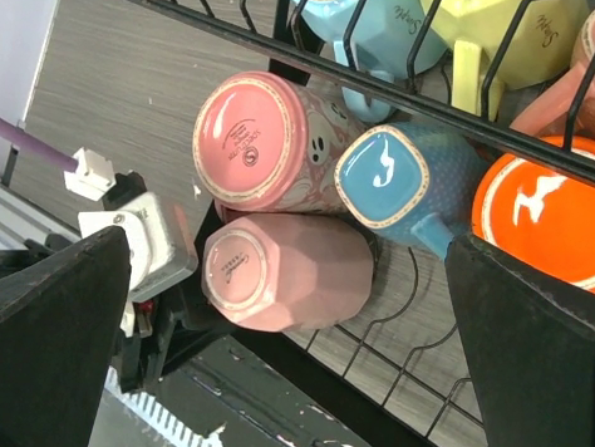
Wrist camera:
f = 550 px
Based on this wrist cam shot, is the yellow cup located at [478, 3] left of where the TCP is now? Answer in JSON. -> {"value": false}
Based on this wrist cam shot, is the blue cup located at [391, 18] left of where the TCP is now? Answer in JSON. -> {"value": false}
Based on this wrist cam shot, is the orange cup located at [571, 229] left of where the TCP is now? Answer in JSON. -> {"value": false}
lateral offset of the pink cup located at [275, 133] from the gripper fingers (cm)? No need to be exact. Answer in JSON. Use signs: + is right. -> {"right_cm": -1}
Ignoring left-right and up-down, how far ahead of the fingers along the gripper's pointing direction is the pink cup located at [275, 133] (cm)? No need to be exact. Answer in JSON. -> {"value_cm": 14}
How far forward of the tool tip is the yellow cup located at [478, 3], along the tool axis (cm)? No need to be exact. Answer in JSON. -> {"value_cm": 15}
What is the forward (approach-axis) distance from the jaw tips to the blue cup located at [391, 18] (cm)? No need to be exact. Answer in JSON. -> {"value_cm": 19}
What's the along-axis gap between the gripper tips and the orange cup located at [571, 229] (cm)? No need to be exact. Answer in JSON. -> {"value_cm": 6}
